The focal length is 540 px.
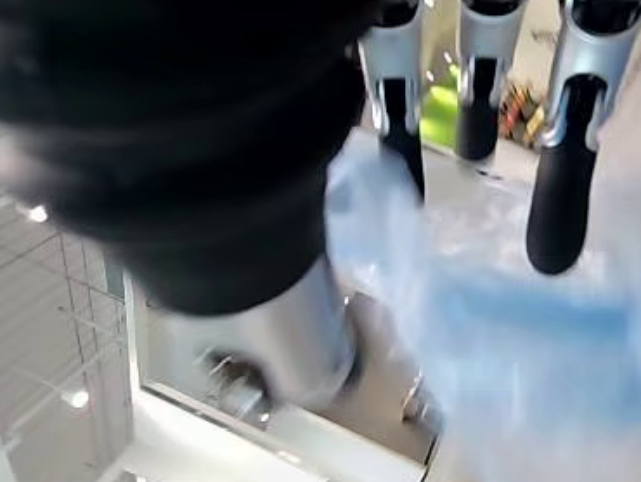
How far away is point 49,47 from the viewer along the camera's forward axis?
35 mm

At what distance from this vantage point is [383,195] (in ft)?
0.38

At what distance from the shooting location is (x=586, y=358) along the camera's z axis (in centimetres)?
12.6

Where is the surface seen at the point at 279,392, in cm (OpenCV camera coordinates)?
(-0.7, 2.8, 10.2)

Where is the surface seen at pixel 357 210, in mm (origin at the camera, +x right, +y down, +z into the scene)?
(8, -6, 113)

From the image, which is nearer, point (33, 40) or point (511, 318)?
point (33, 40)

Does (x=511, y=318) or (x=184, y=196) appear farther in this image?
(x=511, y=318)

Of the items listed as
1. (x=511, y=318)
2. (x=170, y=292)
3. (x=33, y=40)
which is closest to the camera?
(x=33, y=40)

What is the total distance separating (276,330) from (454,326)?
7.5 cm

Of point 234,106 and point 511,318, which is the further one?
point 511,318

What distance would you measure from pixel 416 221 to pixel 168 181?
0.08 metres

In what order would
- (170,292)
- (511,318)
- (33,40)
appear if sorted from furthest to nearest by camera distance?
1. (511,318)
2. (170,292)
3. (33,40)

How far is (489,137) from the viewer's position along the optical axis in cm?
13.6

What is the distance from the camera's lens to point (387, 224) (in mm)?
116

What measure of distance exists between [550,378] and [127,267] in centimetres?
11.1

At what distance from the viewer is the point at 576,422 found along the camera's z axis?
13.0cm

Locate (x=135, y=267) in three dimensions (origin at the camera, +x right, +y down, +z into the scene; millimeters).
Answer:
(-17, 3, 54)

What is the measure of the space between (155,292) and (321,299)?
1.9 cm

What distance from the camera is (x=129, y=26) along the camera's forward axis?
0.04m

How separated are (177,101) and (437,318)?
0.324 ft

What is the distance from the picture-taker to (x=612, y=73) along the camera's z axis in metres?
0.09

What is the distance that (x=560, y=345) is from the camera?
4.99 inches

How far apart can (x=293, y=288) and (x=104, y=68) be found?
0.095ft
